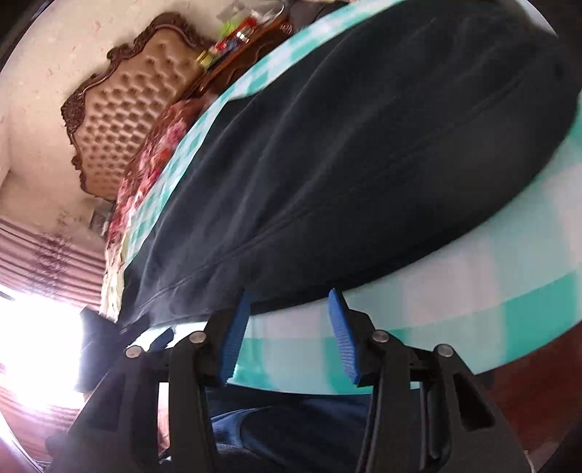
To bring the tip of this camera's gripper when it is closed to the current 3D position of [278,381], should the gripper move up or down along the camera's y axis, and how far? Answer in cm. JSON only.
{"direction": "down", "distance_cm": 8.1}

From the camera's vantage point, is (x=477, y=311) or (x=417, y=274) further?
(x=417, y=274)

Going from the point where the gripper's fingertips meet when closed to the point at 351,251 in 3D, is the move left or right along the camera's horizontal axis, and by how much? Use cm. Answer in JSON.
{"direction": "right", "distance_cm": 4.0}

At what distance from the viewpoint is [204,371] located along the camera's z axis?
6.2 centimetres

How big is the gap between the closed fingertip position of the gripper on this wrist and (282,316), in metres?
0.05

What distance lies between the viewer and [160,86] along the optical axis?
42.47 inches

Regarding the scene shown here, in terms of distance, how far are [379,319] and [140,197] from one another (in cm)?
112.5

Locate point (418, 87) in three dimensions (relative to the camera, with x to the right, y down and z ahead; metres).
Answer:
(0.098, -0.116, 0.121)

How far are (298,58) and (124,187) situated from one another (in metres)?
1.78

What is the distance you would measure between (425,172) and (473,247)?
55 millimetres

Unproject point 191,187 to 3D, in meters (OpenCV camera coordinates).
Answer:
(-0.137, -0.072, 0.287)

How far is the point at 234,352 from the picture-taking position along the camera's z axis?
8.1 centimetres

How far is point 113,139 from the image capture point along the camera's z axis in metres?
1.34

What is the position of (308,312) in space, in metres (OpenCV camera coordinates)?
(0.014, 0.055, 0.163)

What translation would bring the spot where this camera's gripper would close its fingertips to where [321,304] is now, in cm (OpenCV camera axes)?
(2.2, 1.1, 2.9)

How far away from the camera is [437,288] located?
11.0cm

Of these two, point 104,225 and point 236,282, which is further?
point 104,225

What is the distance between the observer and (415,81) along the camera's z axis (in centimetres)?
12.2

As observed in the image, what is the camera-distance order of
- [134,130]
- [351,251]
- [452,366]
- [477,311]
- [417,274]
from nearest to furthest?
[452,366] → [477,311] → [417,274] → [351,251] → [134,130]

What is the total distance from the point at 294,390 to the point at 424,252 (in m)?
0.14

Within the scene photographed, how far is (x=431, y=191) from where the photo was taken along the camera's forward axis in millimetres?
116

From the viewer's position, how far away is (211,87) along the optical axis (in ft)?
2.95

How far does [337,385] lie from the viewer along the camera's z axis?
0.13 metres

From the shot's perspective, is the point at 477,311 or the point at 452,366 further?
the point at 477,311

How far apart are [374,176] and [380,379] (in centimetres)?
11.9

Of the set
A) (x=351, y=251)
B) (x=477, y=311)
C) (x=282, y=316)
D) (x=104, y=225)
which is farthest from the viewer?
(x=104, y=225)

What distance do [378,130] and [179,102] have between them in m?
1.44
